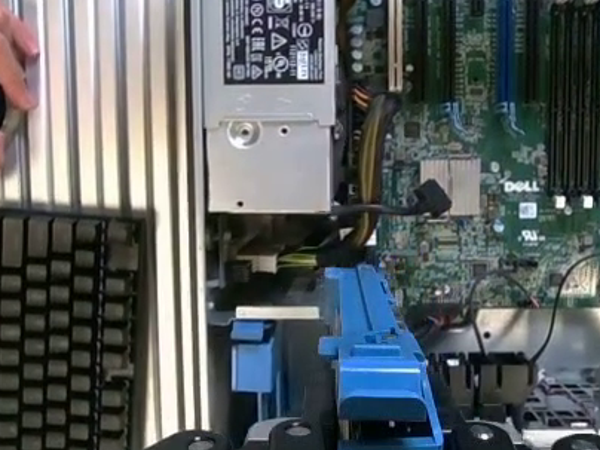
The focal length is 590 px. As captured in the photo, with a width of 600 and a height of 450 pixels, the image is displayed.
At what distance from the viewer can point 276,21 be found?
29.2 cm

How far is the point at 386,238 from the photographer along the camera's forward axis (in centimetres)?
44.7

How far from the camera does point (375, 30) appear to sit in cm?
43.1

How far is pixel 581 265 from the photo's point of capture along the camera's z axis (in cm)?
44.0

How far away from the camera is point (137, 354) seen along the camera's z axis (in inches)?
18.59

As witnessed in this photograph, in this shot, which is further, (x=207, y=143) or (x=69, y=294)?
(x=69, y=294)

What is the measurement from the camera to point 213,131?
30.0 cm

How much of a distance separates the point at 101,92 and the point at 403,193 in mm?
251

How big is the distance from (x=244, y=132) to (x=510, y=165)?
0.233 m

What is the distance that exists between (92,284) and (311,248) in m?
0.175

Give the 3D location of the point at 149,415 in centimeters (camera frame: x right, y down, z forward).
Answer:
(-12.4, 15.7, 48.8)

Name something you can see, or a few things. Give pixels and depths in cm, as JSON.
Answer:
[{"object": "keyboard", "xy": [57, 352], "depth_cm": 46.2}]

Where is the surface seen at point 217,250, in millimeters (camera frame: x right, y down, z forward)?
(-45, 14, 326)

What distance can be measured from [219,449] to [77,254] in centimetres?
37.8

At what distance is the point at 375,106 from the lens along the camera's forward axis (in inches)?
14.18

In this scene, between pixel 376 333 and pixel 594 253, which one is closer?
pixel 376 333

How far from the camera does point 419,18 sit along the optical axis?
42.4 cm

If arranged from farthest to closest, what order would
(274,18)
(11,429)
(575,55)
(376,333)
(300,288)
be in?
(11,429), (575,55), (300,288), (274,18), (376,333)
